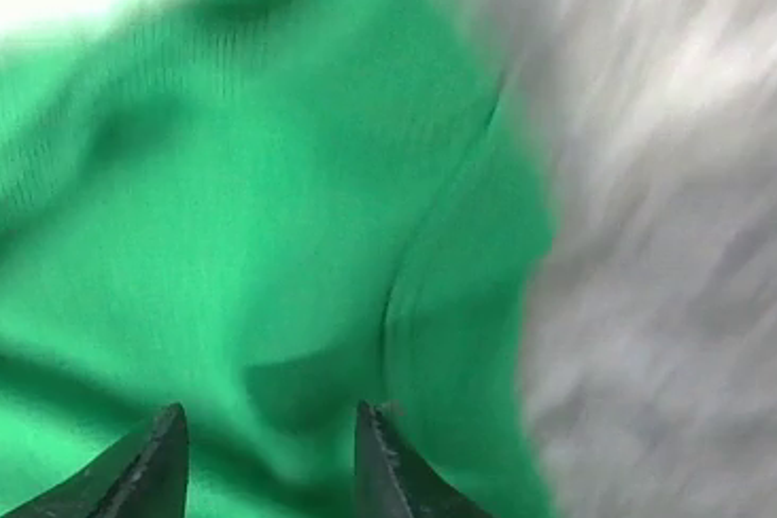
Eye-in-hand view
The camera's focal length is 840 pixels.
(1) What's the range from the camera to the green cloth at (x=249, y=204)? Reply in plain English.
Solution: The green cloth sits 153 mm from the camera.
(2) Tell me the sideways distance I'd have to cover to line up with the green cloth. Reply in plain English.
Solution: The left-right offset of the green cloth with respect to the end effector is 4 mm to the left.
